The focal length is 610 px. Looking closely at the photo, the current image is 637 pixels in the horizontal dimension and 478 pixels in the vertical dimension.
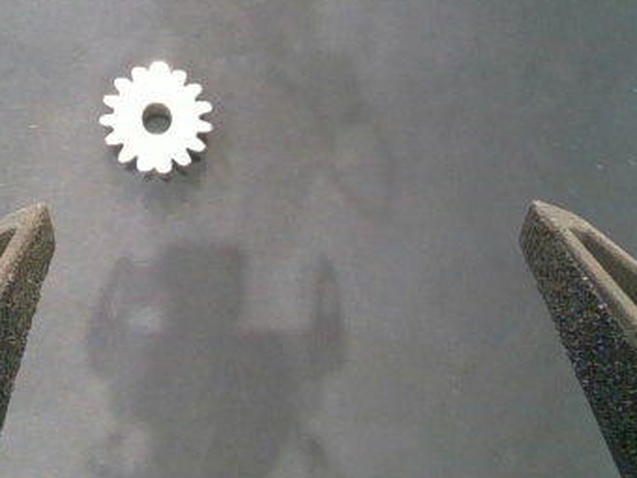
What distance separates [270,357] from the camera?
1.043 ft

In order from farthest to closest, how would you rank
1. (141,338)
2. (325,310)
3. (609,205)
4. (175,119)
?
(609,205) → (325,310) → (141,338) → (175,119)

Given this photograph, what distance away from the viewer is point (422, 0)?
1.104 ft

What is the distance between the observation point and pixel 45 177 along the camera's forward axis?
28.9cm

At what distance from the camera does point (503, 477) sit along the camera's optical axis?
351 mm

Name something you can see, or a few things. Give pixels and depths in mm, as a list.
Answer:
- silver gear [156,119]: 293 mm

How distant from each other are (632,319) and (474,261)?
0.25 m

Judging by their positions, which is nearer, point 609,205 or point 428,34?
point 428,34

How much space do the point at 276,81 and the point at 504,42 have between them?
12.8 centimetres

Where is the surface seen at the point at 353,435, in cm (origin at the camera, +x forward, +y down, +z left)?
(32.9, 10.5, -1.7)

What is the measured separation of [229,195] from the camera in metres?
0.31

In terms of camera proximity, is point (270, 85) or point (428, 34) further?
point (428, 34)

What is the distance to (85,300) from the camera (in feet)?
0.96

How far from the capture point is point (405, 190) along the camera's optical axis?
0.34 m

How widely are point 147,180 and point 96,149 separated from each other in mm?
30

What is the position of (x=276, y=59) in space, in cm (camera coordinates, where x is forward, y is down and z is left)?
(31.7, -9.3, 2.3)

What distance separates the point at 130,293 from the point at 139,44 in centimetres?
12.7

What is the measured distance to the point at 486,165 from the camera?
0.35 meters
